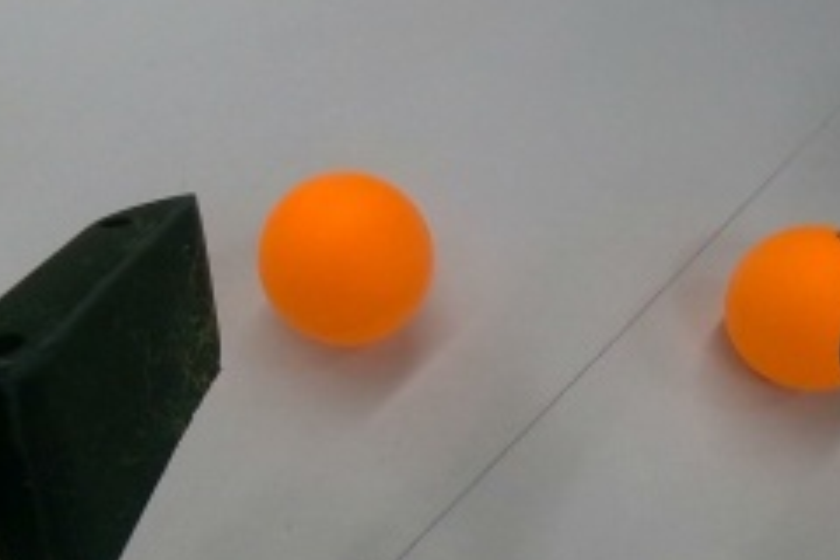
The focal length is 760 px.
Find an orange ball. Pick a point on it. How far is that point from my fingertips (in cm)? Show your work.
Where the fingertips would meet: at (516, 268), depth ≈ 10.8 cm
Orange ball: at (344, 239), depth ≈ 16.2 cm
Ahead = object depth − fingertip depth = 16.2 − 10.8 = 5.4 cm
Right of the fingertips ≈ -3.4 cm
Down from the fingertips ≈ -0.9 cm
Distance = √(ahead² + right² + down²) = √(5.4² + (-3.4)² + (-0.9)²) = 6.4 cm
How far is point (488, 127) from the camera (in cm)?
23.7
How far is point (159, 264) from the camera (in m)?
0.085
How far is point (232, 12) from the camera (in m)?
0.252
